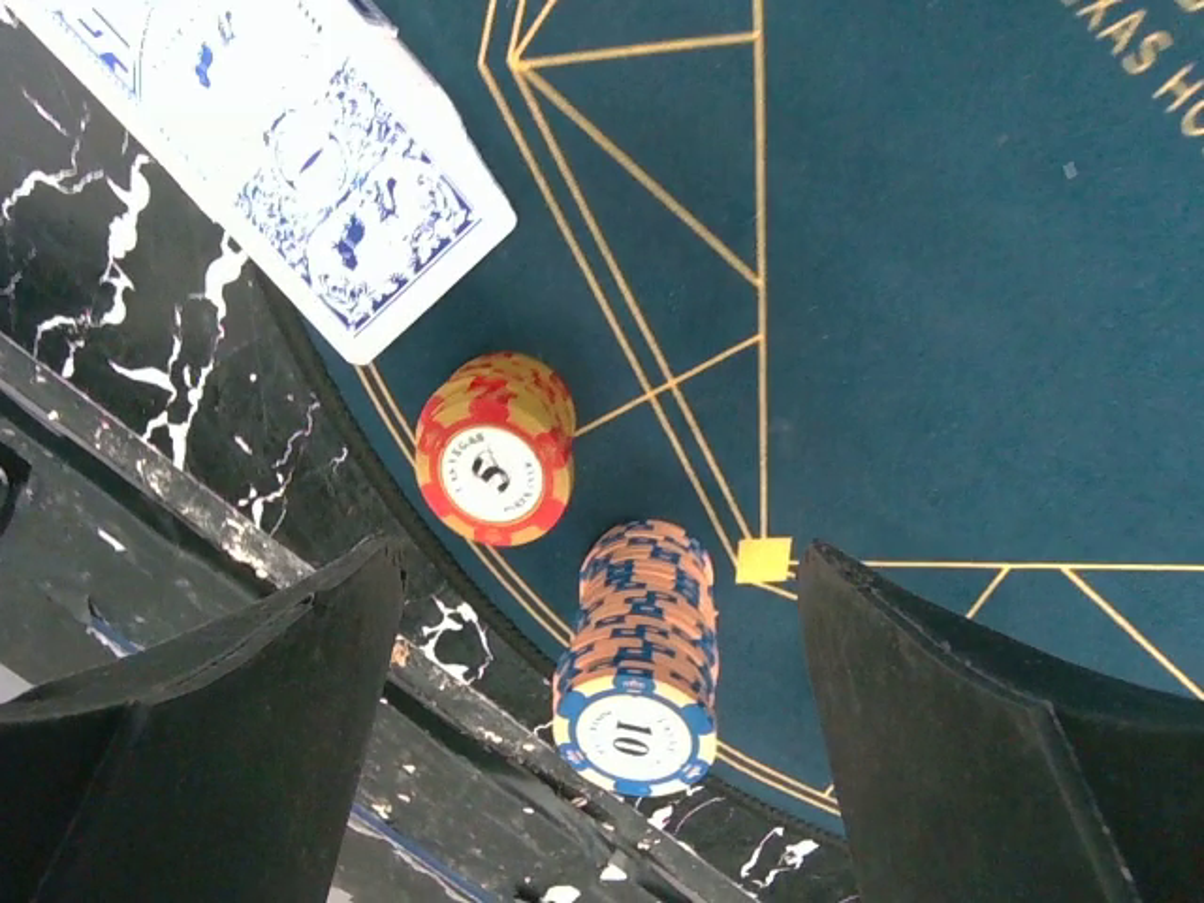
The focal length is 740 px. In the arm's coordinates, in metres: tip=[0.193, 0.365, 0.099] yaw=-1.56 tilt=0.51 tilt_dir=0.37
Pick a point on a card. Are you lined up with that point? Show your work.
Card: pixel (286, 111)
Going straight down, the gripper lands at: (647, 430)
Gap right in the picture ≈ -0.089 m
Gap up in the picture ≈ 0.085 m
Picture right, in the arm's axes = (cos(yaw), sin(yaw)) = (cos(-1.56), sin(-1.56)) = (0.011, -1.000)
Picture up, in the arm's axes = (-sin(yaw), cos(yaw)) = (1.000, 0.011)
Move = gap right × picture right + gap up × picture up = -0.089 × (0.011, -1.000) + 0.085 × (1.000, 0.011) = (0.084, 0.090) m
Target = tip + move = (0.193, 0.365) + (0.084, 0.090) = (0.277, 0.455) m
Length of the move = √(0.084² + 0.090²) = 0.123 m
Lined up (within 0.02 m)? 0.123 ≥ 0.02, so no
